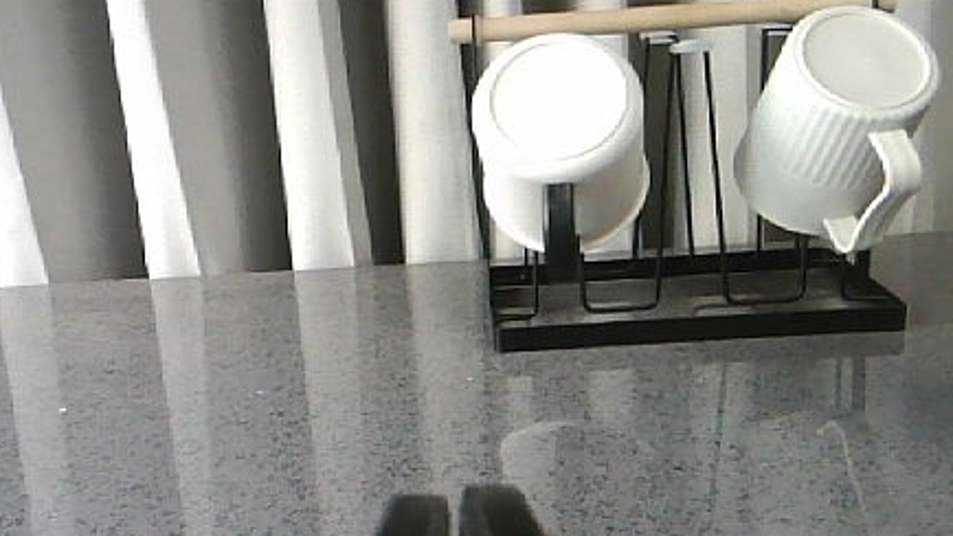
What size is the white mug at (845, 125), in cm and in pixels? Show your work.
Physical size ≈ 12.0 cm
Edge pixels: (800, 232), (893, 16)
Size in the image = √((893 - 800)² + (232 - 16)²) = 235 px
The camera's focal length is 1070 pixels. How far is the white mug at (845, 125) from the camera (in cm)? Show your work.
Depth = focal length · physical size / size in the image = 1070 · 12.0 / 235 = 54.6 cm
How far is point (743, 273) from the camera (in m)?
0.693
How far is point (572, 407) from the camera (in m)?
0.520
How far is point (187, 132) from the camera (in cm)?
76.4
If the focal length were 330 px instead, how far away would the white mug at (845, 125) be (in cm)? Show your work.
Depth = focal length · physical size / size in the image = 330 · 12.0 / 235 = 16.9 cm
